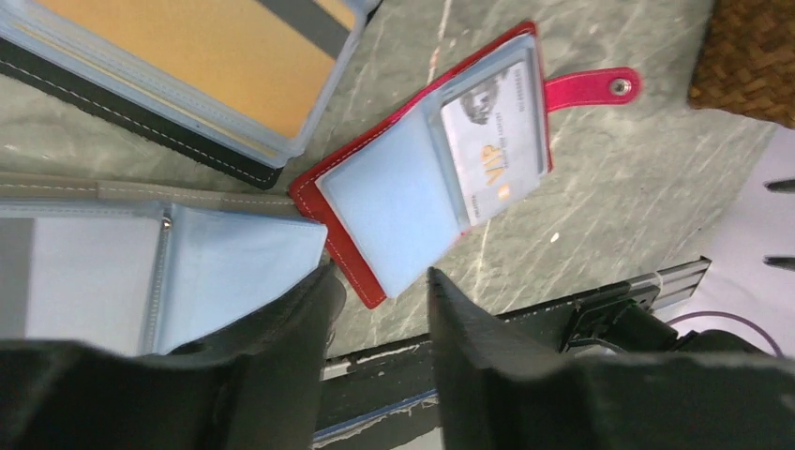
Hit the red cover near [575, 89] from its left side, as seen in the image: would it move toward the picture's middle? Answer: No.
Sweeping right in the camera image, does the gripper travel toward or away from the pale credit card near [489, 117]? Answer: Toward.
